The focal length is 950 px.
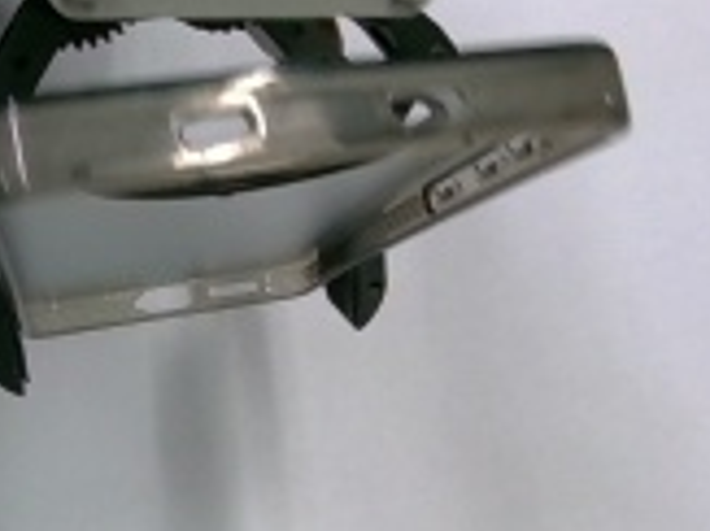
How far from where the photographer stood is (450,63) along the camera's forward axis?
10.4 cm

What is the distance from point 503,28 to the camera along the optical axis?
1.311ft

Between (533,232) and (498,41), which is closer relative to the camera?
(533,232)

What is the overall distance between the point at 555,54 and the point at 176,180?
45 millimetres

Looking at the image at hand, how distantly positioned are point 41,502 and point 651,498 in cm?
18.1

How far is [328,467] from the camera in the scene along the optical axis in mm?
289

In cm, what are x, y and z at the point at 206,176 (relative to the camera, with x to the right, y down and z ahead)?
(-1.5, -0.9, 9.6)

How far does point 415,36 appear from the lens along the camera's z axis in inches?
8.03

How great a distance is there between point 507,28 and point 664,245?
0.113 metres

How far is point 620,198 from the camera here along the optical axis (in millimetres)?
362

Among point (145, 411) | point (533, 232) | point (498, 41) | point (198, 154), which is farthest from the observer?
point (498, 41)

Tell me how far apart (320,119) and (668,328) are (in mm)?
264

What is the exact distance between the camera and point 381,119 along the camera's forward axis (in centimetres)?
10.1

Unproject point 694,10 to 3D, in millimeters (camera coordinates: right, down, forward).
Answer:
(149, -113, 427)

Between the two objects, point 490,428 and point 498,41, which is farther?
point 498,41

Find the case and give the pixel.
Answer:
(276, 193)

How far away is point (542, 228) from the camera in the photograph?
1.144 feet

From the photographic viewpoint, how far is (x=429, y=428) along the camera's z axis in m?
0.301
